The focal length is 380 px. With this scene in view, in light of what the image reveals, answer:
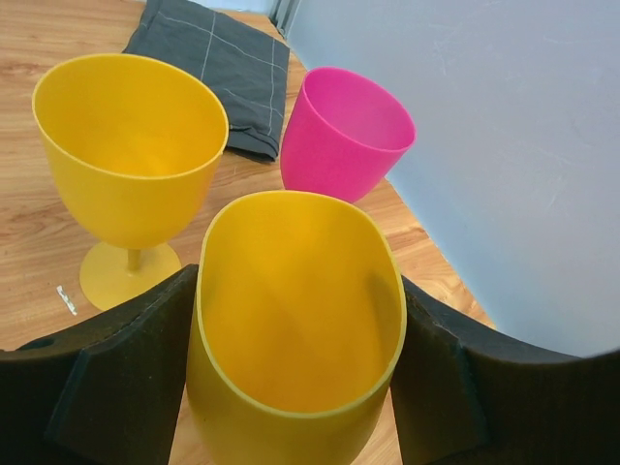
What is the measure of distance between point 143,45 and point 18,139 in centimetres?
16.3

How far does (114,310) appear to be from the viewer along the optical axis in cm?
10.1

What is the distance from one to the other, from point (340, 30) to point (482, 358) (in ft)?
2.032

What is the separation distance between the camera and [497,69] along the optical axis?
414 mm

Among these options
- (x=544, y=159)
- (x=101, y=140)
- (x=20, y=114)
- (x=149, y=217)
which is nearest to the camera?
(x=149, y=217)

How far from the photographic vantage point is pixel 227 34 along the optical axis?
485 mm

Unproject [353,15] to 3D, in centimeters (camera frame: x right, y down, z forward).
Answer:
(6.9, -32.1, 55.8)

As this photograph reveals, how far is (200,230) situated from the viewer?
0.345 metres

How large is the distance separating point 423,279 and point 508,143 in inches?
7.12

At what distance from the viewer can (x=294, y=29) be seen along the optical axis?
2.196 ft

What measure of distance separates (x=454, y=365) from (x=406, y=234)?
0.383 m

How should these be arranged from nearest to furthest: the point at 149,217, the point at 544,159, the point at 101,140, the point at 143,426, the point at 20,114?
1. the point at 143,426
2. the point at 149,217
3. the point at 101,140
4. the point at 20,114
5. the point at 544,159

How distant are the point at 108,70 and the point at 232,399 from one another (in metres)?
0.179

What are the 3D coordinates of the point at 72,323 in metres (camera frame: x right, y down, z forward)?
(-0.165, 0.065, 0.262)

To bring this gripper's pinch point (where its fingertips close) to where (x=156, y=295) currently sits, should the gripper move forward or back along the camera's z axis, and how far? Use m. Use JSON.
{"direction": "back", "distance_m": 0.035}

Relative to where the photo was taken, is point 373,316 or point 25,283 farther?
point 25,283

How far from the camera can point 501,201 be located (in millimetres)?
443

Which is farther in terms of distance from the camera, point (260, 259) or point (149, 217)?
point (149, 217)

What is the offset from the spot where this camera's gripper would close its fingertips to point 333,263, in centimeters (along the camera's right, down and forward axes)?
(1.7, -0.5, 0.7)

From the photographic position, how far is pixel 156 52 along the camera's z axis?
16.21 inches

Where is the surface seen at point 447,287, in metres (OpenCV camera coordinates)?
(0.158, 0.065, 0.426)

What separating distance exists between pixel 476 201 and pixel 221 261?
411mm

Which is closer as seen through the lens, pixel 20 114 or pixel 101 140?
pixel 101 140

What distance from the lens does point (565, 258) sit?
1.316ft

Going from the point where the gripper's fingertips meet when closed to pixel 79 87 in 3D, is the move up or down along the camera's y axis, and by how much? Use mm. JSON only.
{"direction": "up", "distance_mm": 90}

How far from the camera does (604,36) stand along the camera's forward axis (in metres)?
0.337

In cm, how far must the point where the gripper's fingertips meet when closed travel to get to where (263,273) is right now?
1.5
